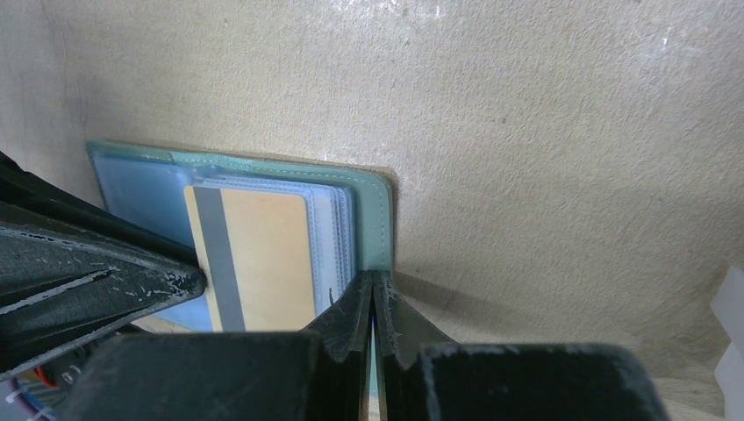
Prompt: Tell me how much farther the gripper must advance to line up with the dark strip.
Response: ~1.1in

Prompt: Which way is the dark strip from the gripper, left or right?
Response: left

